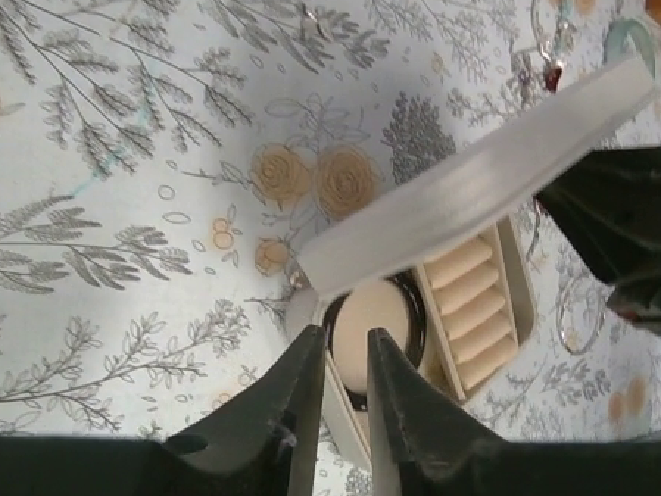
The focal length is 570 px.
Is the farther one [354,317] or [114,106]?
[354,317]

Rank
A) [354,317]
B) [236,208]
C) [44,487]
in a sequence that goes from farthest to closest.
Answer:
[354,317] > [236,208] > [44,487]

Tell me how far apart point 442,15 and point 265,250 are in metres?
0.183

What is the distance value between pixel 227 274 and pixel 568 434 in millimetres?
328

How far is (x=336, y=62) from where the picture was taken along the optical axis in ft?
0.953

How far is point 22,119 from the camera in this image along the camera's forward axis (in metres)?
0.205

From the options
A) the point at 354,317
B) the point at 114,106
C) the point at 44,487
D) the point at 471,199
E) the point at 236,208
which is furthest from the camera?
the point at 354,317

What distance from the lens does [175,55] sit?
0.240m

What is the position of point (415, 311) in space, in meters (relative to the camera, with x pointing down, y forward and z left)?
(0.035, 0.317, -0.048)

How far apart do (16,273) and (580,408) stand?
1.363 ft

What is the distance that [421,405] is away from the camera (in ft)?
0.301

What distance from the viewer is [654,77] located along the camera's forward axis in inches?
19.52

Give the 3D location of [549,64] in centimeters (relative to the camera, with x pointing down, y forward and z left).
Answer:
(-13.3, 40.9, -15.8)

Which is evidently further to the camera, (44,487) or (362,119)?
(362,119)

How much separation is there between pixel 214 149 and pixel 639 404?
0.473 metres

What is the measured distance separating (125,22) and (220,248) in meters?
0.096

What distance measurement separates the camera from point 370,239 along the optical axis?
18.9 cm

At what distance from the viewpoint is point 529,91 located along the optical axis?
395mm

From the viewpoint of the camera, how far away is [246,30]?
259 mm

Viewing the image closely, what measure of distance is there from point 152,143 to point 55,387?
101mm

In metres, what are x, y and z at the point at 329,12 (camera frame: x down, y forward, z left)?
(-0.117, 0.288, 0.001)

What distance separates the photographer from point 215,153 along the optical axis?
25.1 centimetres

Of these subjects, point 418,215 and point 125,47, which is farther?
point 125,47
